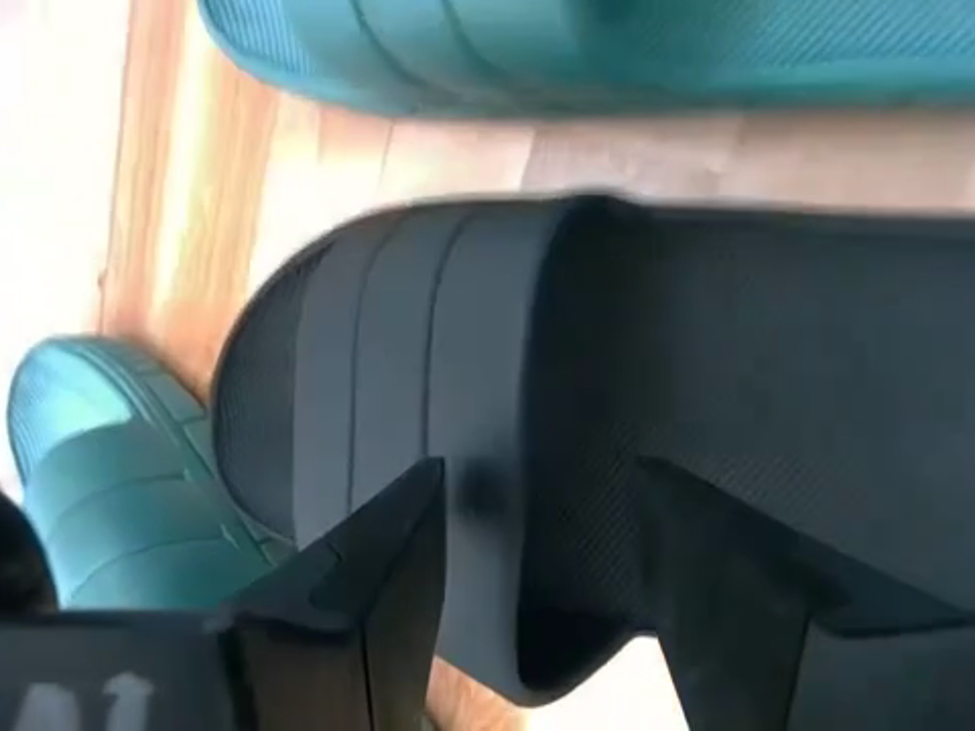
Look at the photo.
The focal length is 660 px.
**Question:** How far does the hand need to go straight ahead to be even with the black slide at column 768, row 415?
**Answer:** Looks like 9 millimeters.

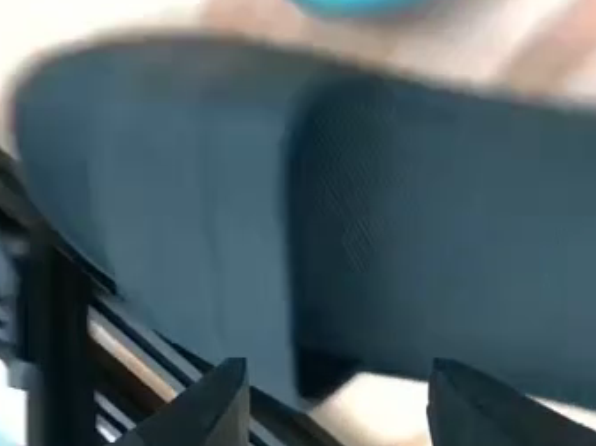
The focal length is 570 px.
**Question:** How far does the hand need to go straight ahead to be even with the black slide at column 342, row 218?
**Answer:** Looks like 50 millimeters.

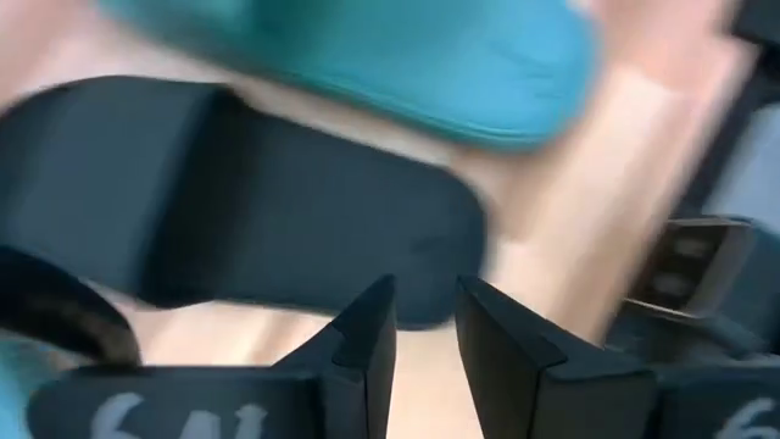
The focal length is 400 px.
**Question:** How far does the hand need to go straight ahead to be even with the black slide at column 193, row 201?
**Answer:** Looks like 48 millimeters.

